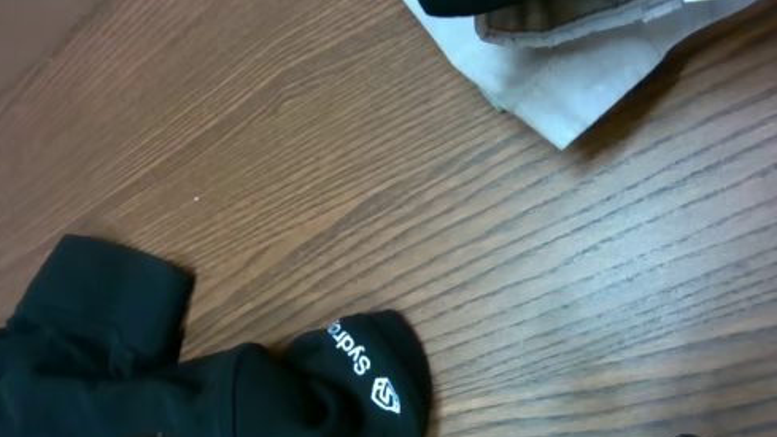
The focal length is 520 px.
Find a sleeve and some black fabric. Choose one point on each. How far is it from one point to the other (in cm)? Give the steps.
Sleeve: pixel (100, 310), depth ≈ 35.5 cm
Black fabric: pixel (291, 434), depth ≈ 25.6 cm
Gap in the image plane ≈ 16.5 cm
Depth gap = 35.5 - 25.6 = 9.9 cm
Total distance = sqrt(gap in the image plane^2 + depth gap^2) = sqrt(16.5^2 + 9.9^2) = 19.2 cm
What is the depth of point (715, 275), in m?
0.21
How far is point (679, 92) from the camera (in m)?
0.22
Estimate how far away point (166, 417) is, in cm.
29.9
